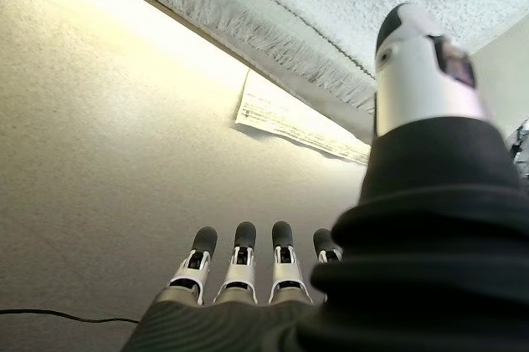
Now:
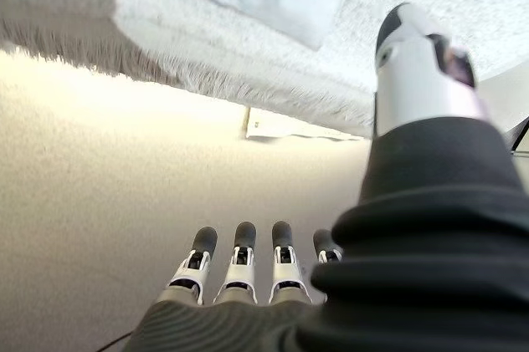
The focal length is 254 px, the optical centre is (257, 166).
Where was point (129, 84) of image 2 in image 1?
[132, 42]
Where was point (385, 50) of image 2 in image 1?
on the gripper
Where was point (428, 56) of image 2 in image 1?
on the gripper
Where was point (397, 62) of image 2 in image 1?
on the gripper
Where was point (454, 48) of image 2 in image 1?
on the gripper
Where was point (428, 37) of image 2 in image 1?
on the gripper
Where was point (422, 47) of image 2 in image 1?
on the gripper
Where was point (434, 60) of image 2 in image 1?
on the gripper
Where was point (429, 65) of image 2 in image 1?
on the gripper
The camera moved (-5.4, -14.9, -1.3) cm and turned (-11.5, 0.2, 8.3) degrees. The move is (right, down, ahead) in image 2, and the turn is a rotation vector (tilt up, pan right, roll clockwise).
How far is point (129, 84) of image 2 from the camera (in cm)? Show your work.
Match in image 1: (132, 42)
Lens distortion: small
With the camera's turn undone = (132, 42) rotated by (11.5, -0.2, -8.3) degrees = (93, -6)
Shift in y = -6 - 84 = -90 px
Pixels from centre = -6 - 166 = -172 px
Depth = (focal length · move down - pixels from centre · move ahead) / shift = (254 · (-14.9) - (-172) · (-1.3)) / (-90) = (-3784.6 - 223.6) / (-90) = -4008.2 / (-90) = 44.5 cm
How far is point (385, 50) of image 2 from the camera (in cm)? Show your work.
Match in image 1: it moves with the camera, so can't triangulate
Depth ≈ 7.7 cm
